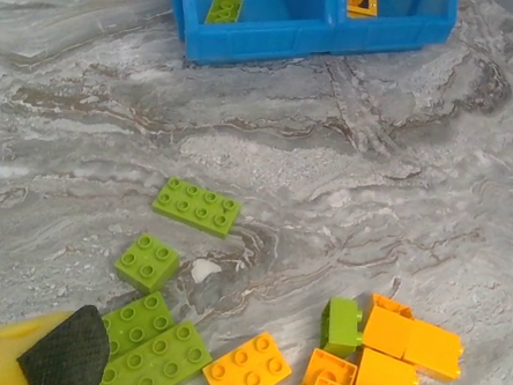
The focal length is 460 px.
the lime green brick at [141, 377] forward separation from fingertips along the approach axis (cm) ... 11.9
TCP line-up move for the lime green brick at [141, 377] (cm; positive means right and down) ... [-10.7, 15.8]
